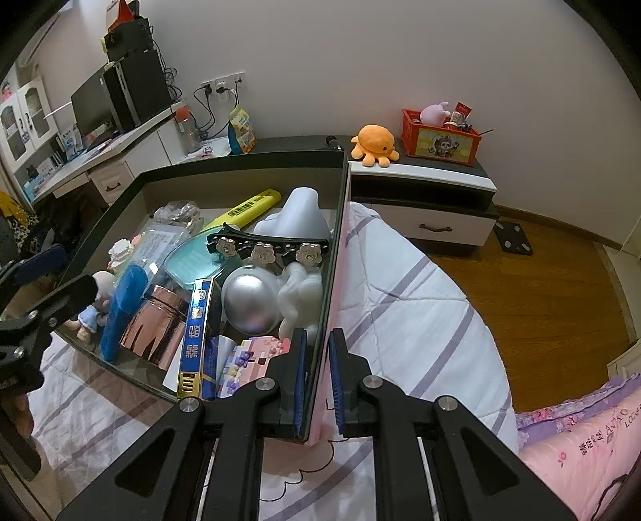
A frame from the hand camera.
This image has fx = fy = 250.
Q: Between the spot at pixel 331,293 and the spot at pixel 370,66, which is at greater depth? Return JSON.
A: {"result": "spot at pixel 370,66"}
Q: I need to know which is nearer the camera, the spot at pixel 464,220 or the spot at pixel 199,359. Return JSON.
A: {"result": "spot at pixel 199,359"}
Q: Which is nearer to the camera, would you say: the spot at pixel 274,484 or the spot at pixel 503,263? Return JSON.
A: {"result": "spot at pixel 274,484"}
